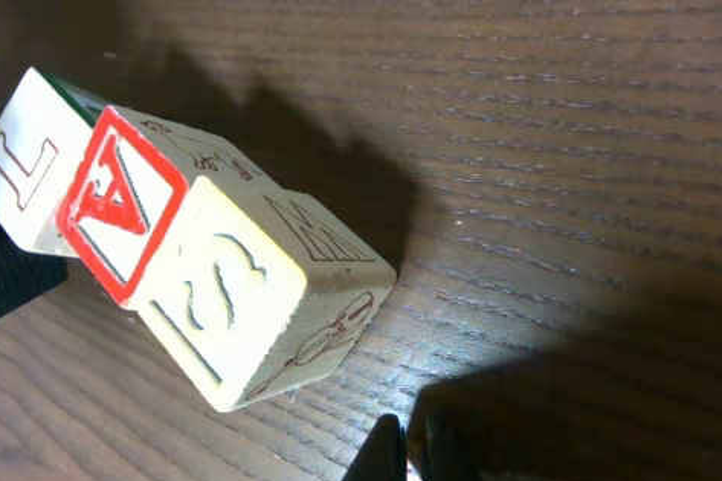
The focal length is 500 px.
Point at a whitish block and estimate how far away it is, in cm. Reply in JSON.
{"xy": [272, 280], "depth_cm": 7.4}
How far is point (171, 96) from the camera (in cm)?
12.8
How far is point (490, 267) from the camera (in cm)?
9.2
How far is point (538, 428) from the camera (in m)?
0.089
